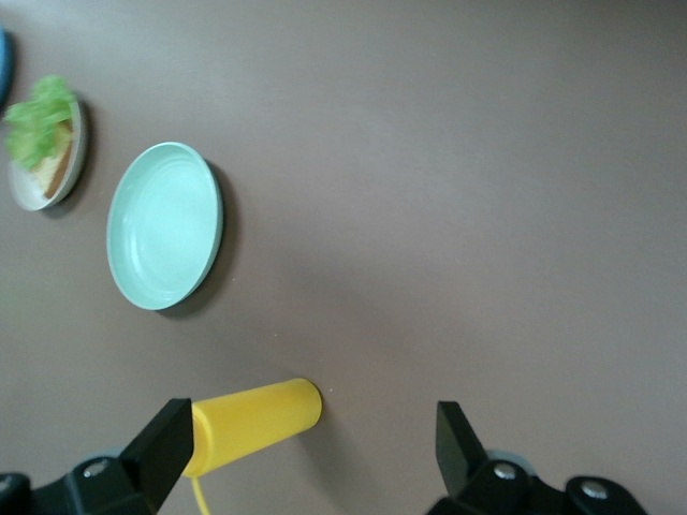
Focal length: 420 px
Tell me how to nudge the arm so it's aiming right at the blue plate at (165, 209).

20.9 cm left, then 8.0 cm up

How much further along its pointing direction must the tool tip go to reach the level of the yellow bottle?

11.9 cm

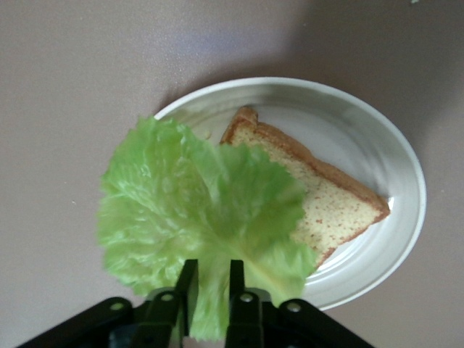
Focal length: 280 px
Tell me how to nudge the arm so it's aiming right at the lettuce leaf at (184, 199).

1.5 cm left, then 5.0 cm up

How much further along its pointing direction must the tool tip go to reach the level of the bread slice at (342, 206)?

2.1 cm

